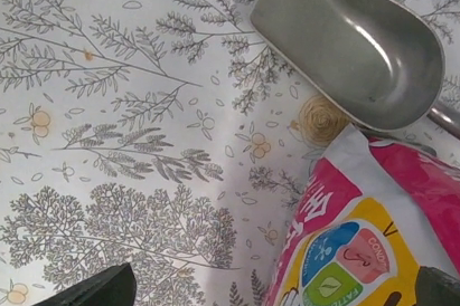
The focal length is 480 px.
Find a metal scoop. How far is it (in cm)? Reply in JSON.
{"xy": [354, 45], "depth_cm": 34.9}
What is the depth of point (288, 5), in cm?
33.0
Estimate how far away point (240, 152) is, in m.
0.343
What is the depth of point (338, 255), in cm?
23.1
